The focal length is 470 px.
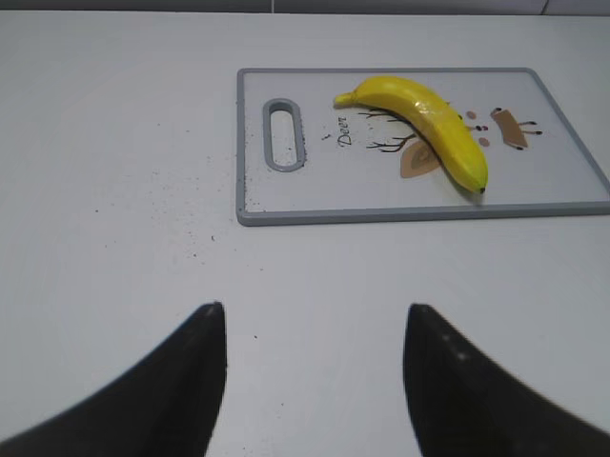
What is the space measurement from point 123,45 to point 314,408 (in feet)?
1.601

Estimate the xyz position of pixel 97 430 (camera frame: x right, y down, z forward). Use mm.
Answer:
(-29, 30, 65)

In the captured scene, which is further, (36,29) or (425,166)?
(36,29)

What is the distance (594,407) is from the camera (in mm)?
323

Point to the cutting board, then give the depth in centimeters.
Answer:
(420, 205), 42.7 centimeters

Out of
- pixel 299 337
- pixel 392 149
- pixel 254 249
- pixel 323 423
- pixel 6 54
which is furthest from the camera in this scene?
pixel 6 54

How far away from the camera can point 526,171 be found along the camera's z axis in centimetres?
45.8

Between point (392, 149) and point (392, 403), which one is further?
point (392, 149)

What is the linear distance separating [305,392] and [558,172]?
324mm

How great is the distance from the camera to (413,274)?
0.385 meters

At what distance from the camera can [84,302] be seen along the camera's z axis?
362 mm

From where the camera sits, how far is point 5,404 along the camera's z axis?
0.314m

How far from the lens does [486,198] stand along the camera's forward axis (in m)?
0.434

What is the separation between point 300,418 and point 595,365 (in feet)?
0.709

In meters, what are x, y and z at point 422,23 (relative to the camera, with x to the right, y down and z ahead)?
(0.154, -0.256, 0.629)

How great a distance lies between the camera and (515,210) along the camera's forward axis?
42.5 centimetres

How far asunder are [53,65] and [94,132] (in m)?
0.140

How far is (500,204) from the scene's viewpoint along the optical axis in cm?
43.1
